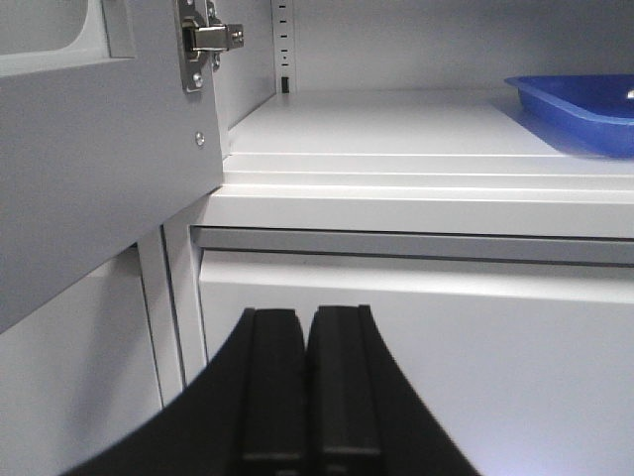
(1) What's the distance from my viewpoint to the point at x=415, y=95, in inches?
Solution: 26.2 inches
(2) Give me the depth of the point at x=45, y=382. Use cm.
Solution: 44.2 centimeters
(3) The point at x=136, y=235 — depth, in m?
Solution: 0.250 meters
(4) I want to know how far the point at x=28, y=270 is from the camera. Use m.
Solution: 0.185 meters
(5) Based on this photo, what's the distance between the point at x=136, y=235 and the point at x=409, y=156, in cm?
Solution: 23.1 centimeters
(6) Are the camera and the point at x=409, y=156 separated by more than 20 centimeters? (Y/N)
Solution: Y
